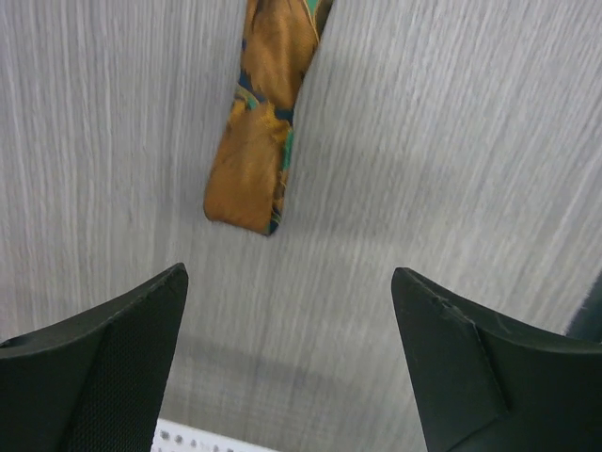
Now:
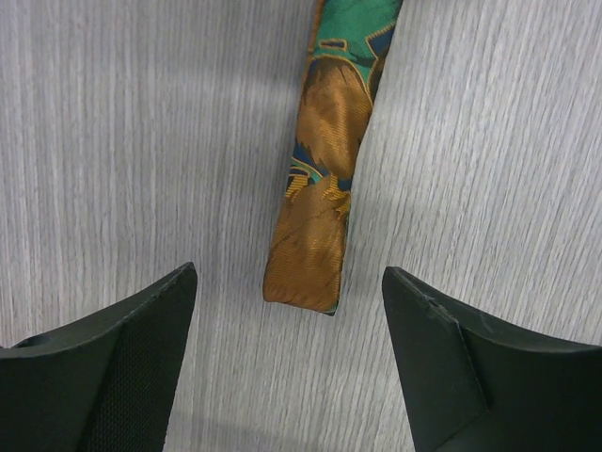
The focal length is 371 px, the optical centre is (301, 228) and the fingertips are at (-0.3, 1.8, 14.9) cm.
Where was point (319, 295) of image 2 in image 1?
[253, 215]
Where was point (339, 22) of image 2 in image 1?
out of view
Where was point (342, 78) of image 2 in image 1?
[288, 7]
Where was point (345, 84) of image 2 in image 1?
[291, 13]
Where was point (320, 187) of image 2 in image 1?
[256, 113]
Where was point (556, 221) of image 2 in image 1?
[488, 164]
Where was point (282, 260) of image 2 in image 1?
[220, 181]
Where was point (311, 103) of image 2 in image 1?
[257, 30]
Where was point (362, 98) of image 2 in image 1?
[307, 29]
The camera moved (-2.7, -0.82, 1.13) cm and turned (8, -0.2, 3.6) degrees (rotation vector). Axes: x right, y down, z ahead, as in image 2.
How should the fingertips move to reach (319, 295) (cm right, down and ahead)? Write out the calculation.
Match in image 1: (253, 215)
Lens distortion: small
With the camera's turn undone = (253, 215) rotated by (-8, 0.2, -3.6) degrees = (255, 270)
Parallax in x = 255 - 319 = -64 px
Pixels from centre = 255 - 301 = -46 px
Depth = (focal length · move right - pixels from centre · move ahead) / parallax = (371 · (-2.7) - (-46) · 1.13) / (-64) = (-1001.7 - (-51.98)) / (-64) = -949.72 / (-64) = 14.8 cm
Right of the camera = (x - centre x) · depth / focal length = (319 - 301) · 14.8 / 371 = 0.7 cm
Down from the camera = (y - centre y) · depth / focal length = (295 - 228) · 14.8 / 371 = 2.7 cm
Offset = (right, down, depth) - fingertips = (0.7, 2.7, 14.8) - (-0.3, 1.8, 14.9) = (1.0, 0.9, -0.1) cm
Is that point where the fingertips would close? yes
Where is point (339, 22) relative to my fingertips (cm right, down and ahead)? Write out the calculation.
Match in image 1: out of view, so can't triangulate
Estimated depth ≈ 13.7 cm
Right of the camera = (x - centre x) · depth / focal length = (339 - 301) · 13.7 / 371 = 1.4 cm
Down from the camera = (y - centre y) · depth / focal length = (22 - 228) · 13.7 / 371 = -7.6 cm
Offset = (right, down, depth) - fingertips = (1.4, -7.6, 13.7) - (-0.3, 1.8, 14.9) = (1.7, -9.4, -1.2) cm
Is that point where the fingertips would close? no
